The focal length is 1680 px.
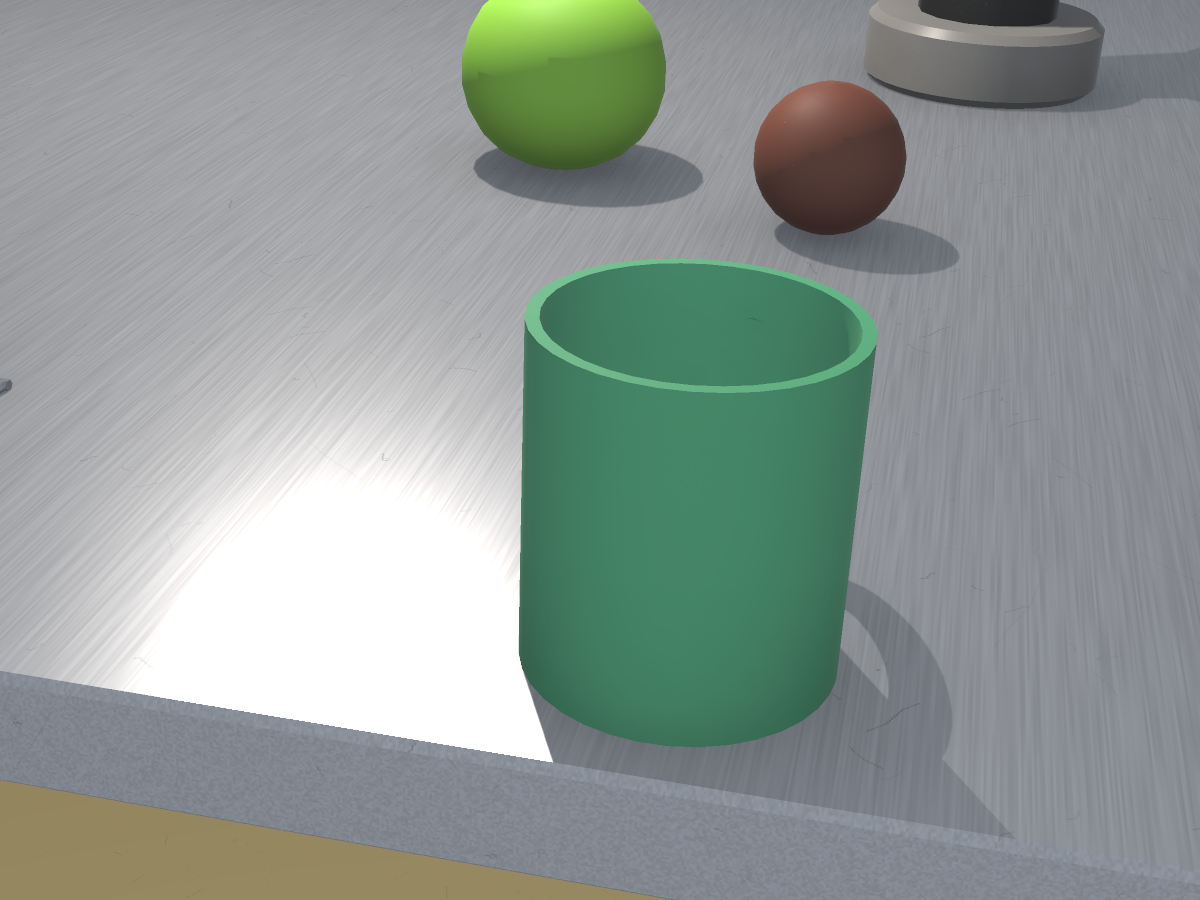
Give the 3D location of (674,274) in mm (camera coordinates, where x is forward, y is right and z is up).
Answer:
(373, 17, 39)

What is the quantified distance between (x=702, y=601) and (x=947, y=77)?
0.544 metres

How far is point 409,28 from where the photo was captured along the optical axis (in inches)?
36.27

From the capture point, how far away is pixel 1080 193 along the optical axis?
69.7 cm

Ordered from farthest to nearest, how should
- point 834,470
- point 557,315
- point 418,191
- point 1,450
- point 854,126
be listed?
point 418,191 > point 854,126 > point 1,450 > point 557,315 > point 834,470

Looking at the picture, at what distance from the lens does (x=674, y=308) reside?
0.376 metres

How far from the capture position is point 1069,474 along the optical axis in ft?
1.524

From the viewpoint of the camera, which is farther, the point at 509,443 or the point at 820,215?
the point at 820,215

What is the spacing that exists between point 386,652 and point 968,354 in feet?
0.806

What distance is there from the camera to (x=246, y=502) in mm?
433

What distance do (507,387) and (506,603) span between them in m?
0.122

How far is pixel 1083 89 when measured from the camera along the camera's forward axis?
2.710ft

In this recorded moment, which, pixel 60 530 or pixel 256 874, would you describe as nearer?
pixel 60 530

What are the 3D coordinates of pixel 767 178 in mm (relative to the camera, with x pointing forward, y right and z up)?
(618, 62, 100)

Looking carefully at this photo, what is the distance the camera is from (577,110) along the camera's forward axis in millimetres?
656

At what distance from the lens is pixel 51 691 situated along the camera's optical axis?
359 millimetres

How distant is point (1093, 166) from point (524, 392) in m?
0.465
